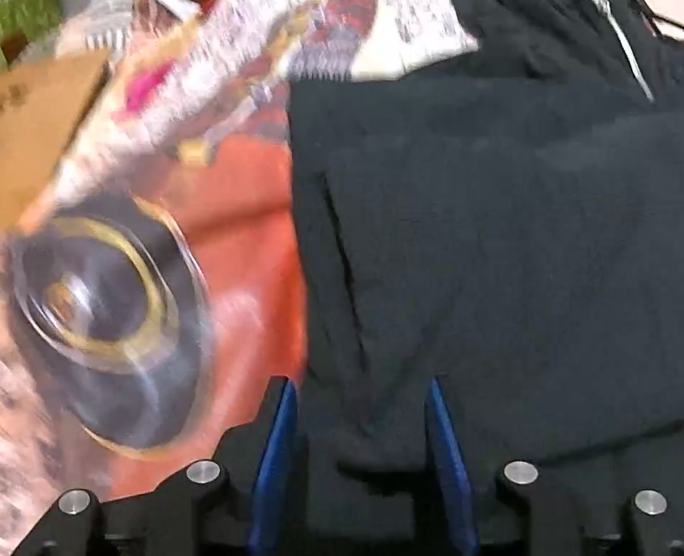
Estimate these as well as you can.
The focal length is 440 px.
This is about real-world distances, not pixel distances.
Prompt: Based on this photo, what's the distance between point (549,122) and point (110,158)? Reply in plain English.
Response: They're about 29.2 cm apart.

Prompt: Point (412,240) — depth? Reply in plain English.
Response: The camera is 16.0 cm from point (412,240).

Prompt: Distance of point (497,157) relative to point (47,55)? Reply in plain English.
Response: Around 94.4 cm, point to point.

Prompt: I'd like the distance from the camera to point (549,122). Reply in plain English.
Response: Roughly 23.4 cm from the viewpoint.

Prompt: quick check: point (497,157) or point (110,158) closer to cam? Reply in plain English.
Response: Point (497,157), I think.

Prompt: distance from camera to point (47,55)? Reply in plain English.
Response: Approximately 68.0 cm.

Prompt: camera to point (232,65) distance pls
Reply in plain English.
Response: I'd estimate 37.1 cm.

